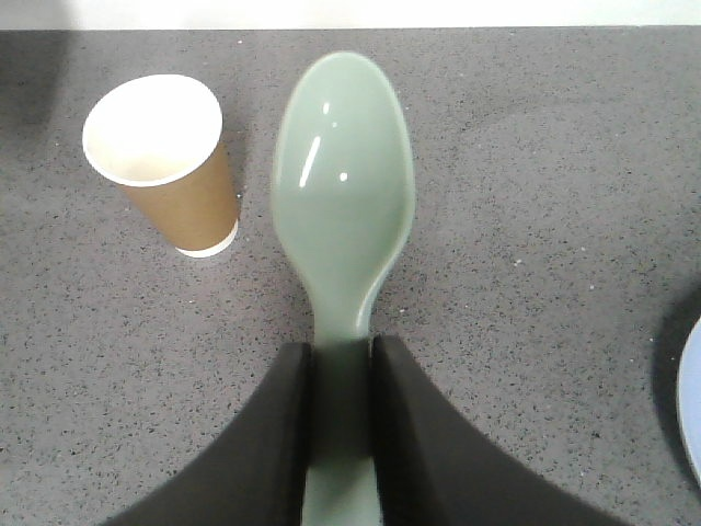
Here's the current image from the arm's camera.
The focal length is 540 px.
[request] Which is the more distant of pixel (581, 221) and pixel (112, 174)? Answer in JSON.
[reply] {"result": "pixel (581, 221)"}
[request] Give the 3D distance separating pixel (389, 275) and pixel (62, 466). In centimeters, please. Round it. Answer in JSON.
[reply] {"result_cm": 27}
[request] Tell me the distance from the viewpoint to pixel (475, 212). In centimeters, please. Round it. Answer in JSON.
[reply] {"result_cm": 46}
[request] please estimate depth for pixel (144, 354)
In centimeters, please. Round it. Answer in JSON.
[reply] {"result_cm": 41}
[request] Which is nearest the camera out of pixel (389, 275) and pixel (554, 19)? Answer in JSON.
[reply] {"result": "pixel (389, 275)"}
